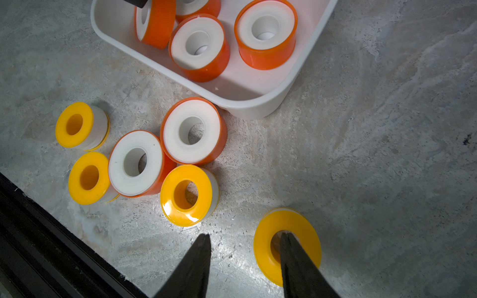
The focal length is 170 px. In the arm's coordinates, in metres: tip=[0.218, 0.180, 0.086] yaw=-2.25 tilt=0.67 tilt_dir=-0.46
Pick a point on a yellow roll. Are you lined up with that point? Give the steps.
Yellow roll: at (184, 214)
Where the gripper would land if lowered straight down: (255, 215)
Offset right in the picture ~ -0.068 m
Offset up in the picture ~ 0.002 m
Picture right, in the arm's axes = (cos(yaw), sin(yaw)) = (cos(-2.25), sin(-2.25)) = (-0.628, -0.778)
Picture up, in the arm's axes = (-sin(yaw), cos(yaw)) = (0.778, -0.628)
Move = offset right * picture right + offset up * picture up = -0.068 * (-0.628, -0.778) + 0.002 * (0.778, -0.628) = (0.044, 0.052) m
Goal = tip + move = (0.218, 0.180) + (0.044, 0.052) = (0.262, 0.232) m
Distance to move = sqrt(0.044**2 + 0.052**2) = 0.068 m
Lined up (within 0.02 m)? 0.068 >= 0.02, so no
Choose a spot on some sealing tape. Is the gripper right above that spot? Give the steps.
Sealing tape: at (267, 20)
Where the gripper would land if lowered straight down: (255, 215)
Offset right in the picture ~ 0.017 m
Offset up in the picture ~ 0.199 m
Picture right, in the arm's axes = (cos(yaw), sin(yaw)) = (cos(-2.25), sin(-2.25)) = (-0.628, -0.778)
Picture up, in the arm's axes = (-sin(yaw), cos(yaw)) = (0.778, -0.628)
Move = offset right * picture right + offset up * picture up = 0.017 * (-0.628, -0.778) + 0.199 * (0.778, -0.628) = (0.144, -0.138) m
Goal = tip + move = (0.218, 0.180) + (0.144, -0.138) = (0.362, 0.042) m
Distance to move = sqrt(0.144**2 + (-0.138)**2) = 0.199 m
Lined up (within 0.02 m)? 0.199 >= 0.02, so no
